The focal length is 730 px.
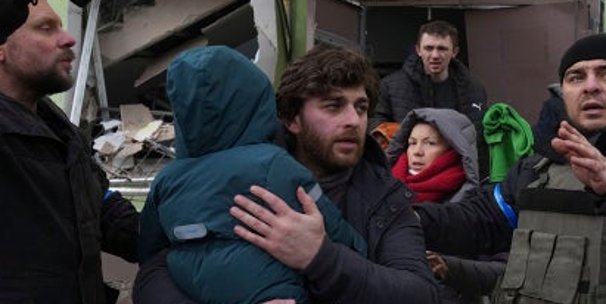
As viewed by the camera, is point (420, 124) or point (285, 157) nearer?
point (285, 157)

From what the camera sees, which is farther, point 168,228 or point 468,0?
point 468,0

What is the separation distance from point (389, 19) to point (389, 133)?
465 cm

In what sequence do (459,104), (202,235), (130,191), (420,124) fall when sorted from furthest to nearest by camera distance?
(130,191) > (459,104) > (420,124) > (202,235)

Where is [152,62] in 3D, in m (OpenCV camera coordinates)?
(-1.52, -0.90, 7.39)

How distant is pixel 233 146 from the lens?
175cm

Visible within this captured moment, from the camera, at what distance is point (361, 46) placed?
6326mm

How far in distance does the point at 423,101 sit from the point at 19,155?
325 cm

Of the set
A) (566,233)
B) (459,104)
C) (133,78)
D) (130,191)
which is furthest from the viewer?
(133,78)

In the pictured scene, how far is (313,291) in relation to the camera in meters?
1.68

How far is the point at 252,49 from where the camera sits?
7029 millimetres

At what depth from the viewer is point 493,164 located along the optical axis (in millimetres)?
3368

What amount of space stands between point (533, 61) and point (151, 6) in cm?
369

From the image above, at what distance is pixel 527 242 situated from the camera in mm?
2206

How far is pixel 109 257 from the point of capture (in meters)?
4.95

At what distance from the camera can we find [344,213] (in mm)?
1870

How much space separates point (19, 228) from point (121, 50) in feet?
18.8

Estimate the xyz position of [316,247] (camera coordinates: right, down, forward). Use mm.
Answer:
(30, 212, 1627)

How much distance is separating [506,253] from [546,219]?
2.34ft

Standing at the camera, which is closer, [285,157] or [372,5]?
[285,157]

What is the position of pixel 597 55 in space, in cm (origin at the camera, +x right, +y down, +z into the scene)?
(90, -29, 220)

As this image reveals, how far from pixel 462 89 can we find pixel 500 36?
1796mm

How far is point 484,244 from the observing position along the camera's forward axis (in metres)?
2.56
